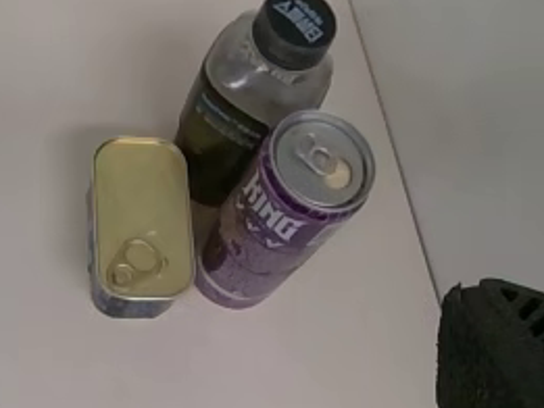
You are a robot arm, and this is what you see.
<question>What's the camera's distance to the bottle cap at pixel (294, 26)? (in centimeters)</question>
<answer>40.0</answer>
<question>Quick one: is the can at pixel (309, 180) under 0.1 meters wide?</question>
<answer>Yes</answer>
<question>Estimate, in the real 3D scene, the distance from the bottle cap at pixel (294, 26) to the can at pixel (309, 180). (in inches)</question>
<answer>3.1</answer>
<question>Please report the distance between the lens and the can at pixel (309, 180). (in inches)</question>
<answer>15.3</answer>
